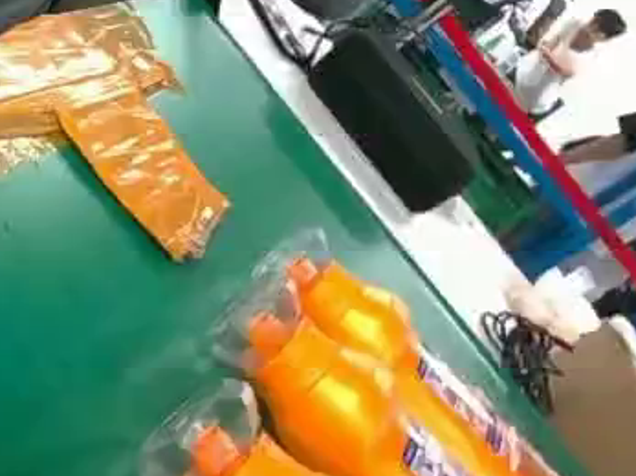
Between the point at column 255, row 326 and the point at column 242, row 451, the one that lies farther from the camera is the point at column 255, row 326.
The point at column 301, row 418 sits 43.7 centimetres from the camera.
From the lens, the point at column 360, row 429 is about 43.4 centimetres away.
